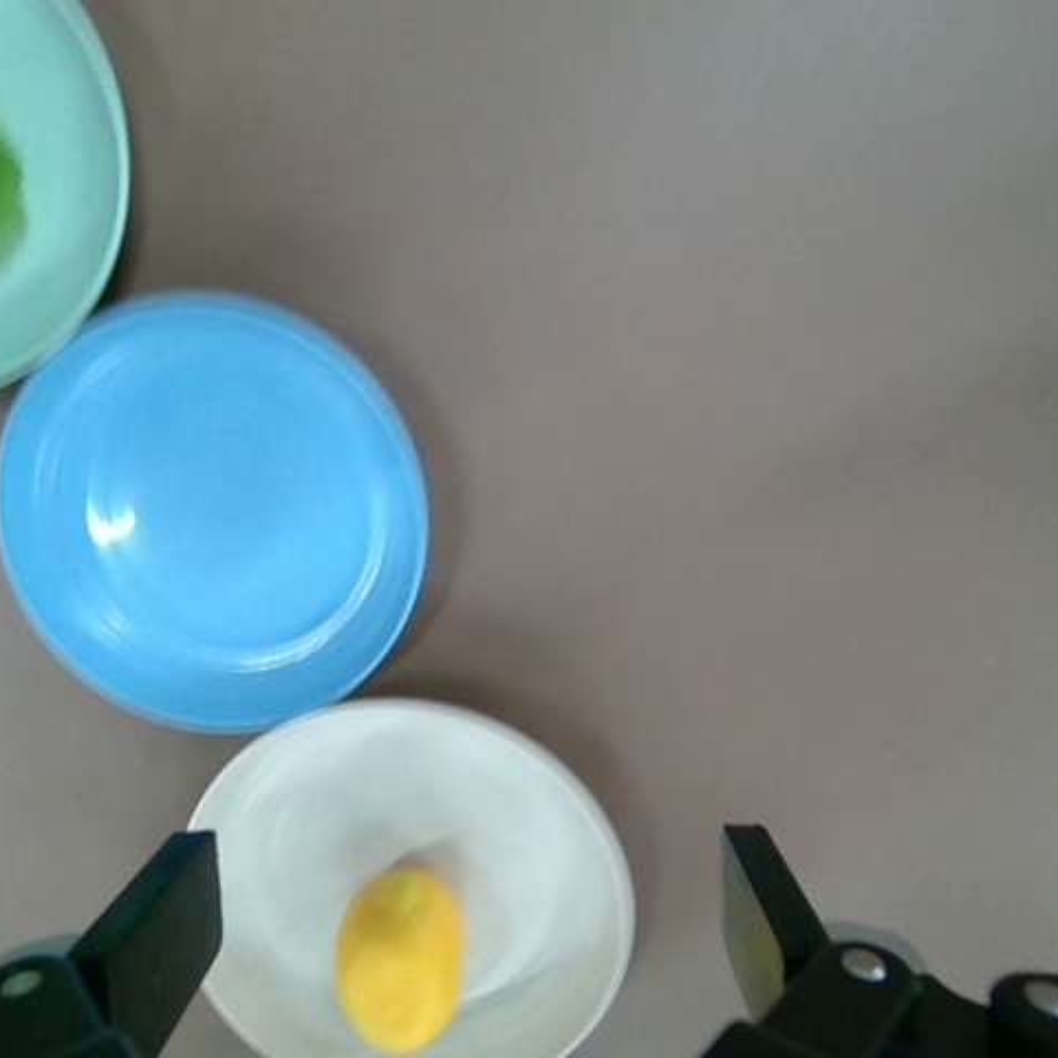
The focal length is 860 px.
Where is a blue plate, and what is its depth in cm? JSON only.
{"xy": [210, 512], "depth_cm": 40.4}
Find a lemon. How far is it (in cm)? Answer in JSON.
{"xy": [402, 924], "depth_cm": 39.1}
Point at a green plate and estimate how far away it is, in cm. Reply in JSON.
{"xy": [29, 65], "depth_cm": 36.5}
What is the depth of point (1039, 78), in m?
0.35
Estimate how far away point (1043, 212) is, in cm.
36.1
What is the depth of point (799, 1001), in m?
0.10
